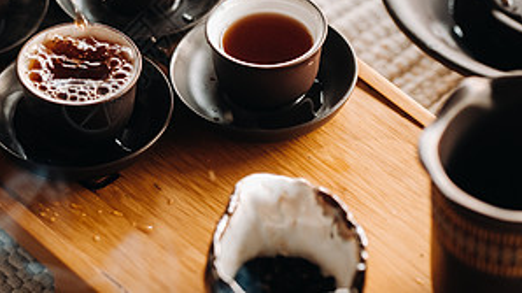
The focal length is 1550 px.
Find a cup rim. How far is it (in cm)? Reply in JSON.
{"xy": [84, 28], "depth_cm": 74.3}
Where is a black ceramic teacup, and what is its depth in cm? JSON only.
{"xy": [81, 79], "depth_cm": 72.8}
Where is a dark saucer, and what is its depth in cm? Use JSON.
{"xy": [69, 153], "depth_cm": 72.8}
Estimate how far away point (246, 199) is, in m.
0.663
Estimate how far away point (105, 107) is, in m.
0.708
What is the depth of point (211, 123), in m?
0.731
